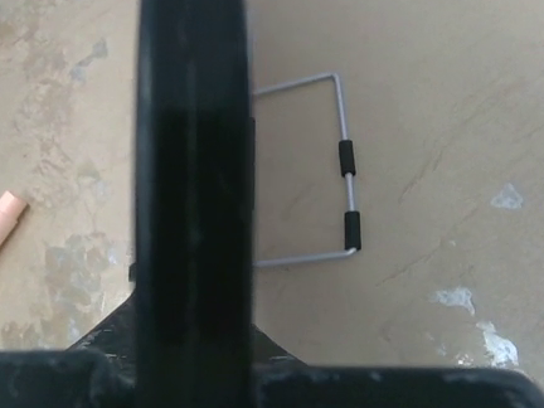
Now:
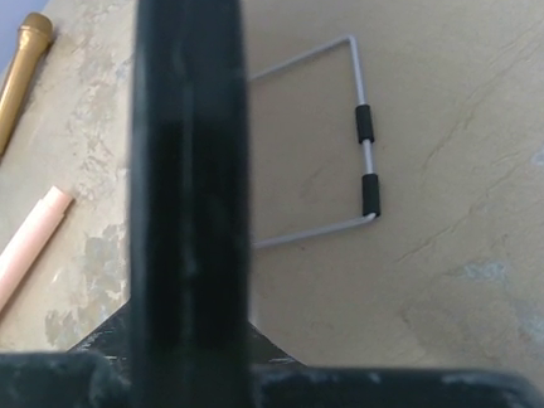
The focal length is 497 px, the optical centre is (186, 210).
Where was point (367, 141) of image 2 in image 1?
[349, 175]
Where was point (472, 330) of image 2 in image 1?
[446, 348]
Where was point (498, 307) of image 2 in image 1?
[467, 329]
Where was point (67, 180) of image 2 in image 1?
[17, 184]
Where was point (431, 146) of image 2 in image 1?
[405, 182]
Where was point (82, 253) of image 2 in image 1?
[42, 263]
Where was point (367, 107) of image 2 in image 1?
[349, 142]
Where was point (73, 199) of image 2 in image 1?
[27, 205]
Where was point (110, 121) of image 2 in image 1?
[66, 124]
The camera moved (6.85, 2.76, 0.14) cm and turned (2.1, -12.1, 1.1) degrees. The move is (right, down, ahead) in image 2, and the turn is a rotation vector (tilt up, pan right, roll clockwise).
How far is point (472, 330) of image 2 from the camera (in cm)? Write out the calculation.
In image 1: (446, 348)
Lens distortion: small
With the camera's turn undone = (446, 348) rotated by (-2.1, 12.1, -1.1) degrees = (607, 384)
Parallax in x = 607 - 472 = 135 px
Pixels from centre = 607 - 186 = 421 px
Depth = (focal length * move right - pixels from centre * move ahead) / parallax = (497 * 6.85 - 421 * 0.14) / 135 = (3404.45 - 58.94) / 135 = 3345.51 / 135 = 24.8 cm
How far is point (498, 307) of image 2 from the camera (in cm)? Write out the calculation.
In image 1: (467, 329)
Lens distortion: small
With the camera's turn undone = (467, 329) rotated by (-2.1, 12.1, -1.1) degrees = (634, 362)
Parallax in x = 634 - 498 = 136 px
Pixels from centre = 634 - 186 = 448 px
Depth = (focal length * move right - pixels from centre * move ahead) / parallax = (497 * 6.85 - 448 * 0.14) / 136 = (3404.45 - 62.72) / 136 = 3341.73 / 136 = 24.6 cm
